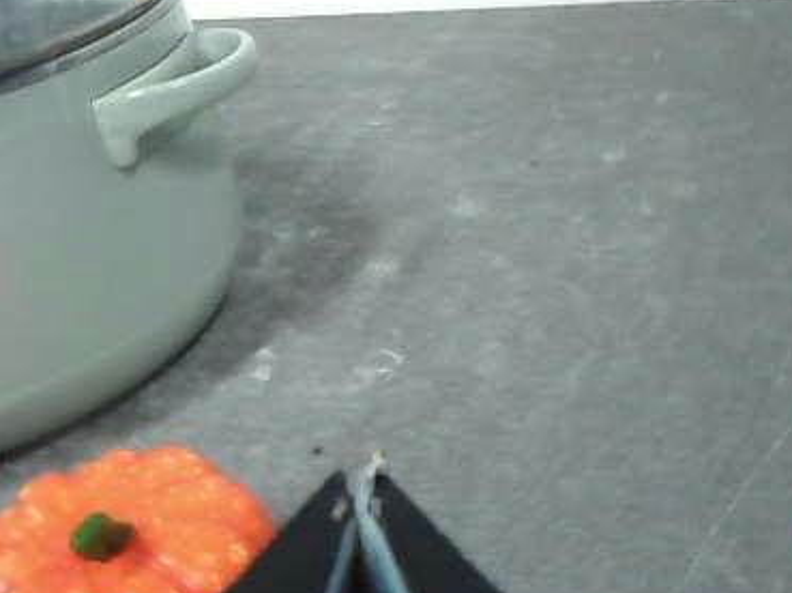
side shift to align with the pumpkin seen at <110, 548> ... left: 5.9cm
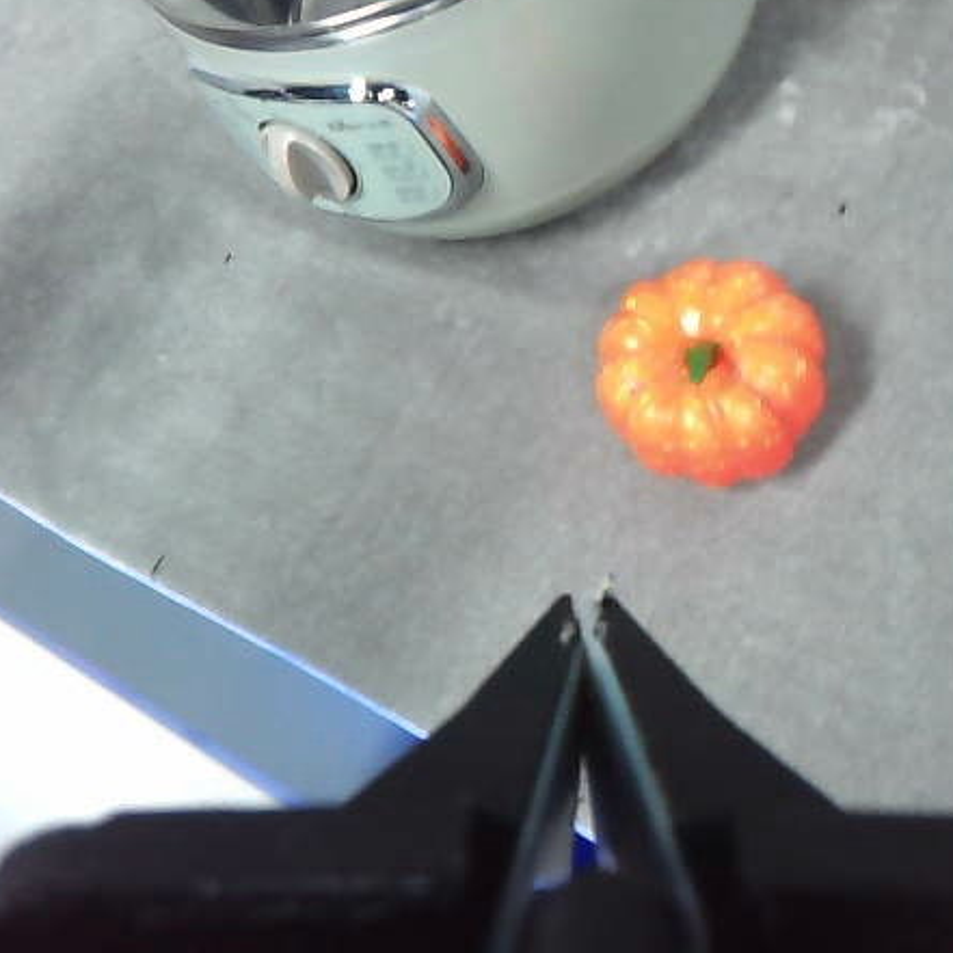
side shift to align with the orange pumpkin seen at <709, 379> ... right: 4.2cm
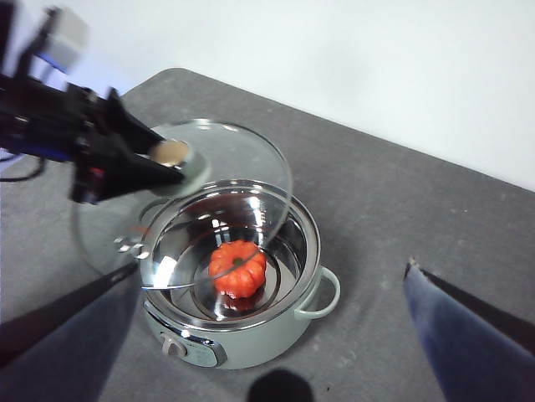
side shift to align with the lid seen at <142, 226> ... left: 18.1cm
